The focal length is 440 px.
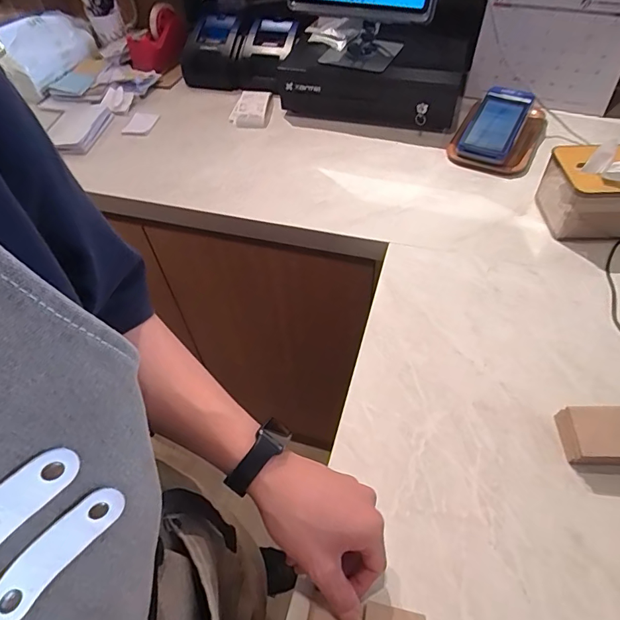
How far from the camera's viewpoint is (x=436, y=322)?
545mm

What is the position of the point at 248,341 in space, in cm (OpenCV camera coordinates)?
(-11.6, 6.0, 82.6)

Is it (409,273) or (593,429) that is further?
(409,273)

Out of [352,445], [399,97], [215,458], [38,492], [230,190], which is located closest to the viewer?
[38,492]

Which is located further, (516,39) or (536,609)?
(516,39)

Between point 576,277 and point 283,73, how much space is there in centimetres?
66.3

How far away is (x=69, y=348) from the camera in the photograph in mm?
179

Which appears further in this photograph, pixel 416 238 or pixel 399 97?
pixel 399 97

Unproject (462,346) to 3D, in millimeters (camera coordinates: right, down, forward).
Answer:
(183, 43, 523)

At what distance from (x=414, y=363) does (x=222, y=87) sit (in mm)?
797

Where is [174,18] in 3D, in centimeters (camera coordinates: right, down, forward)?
(-31.3, -67.2, 100.5)

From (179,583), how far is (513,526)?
0.959 feet

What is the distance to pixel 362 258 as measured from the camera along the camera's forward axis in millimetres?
683

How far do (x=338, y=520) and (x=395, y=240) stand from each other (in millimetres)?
424

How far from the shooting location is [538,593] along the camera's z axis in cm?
36.7

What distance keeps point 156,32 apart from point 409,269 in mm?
857

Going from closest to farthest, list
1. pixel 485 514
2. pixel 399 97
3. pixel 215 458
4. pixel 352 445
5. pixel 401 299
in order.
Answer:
pixel 215 458
pixel 485 514
pixel 352 445
pixel 401 299
pixel 399 97

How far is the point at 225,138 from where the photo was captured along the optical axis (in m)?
0.863

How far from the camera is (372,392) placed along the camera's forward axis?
0.491 m

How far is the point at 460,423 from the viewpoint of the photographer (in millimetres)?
464

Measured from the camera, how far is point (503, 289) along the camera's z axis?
58.2 centimetres

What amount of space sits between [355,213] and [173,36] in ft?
2.251

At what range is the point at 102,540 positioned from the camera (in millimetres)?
204
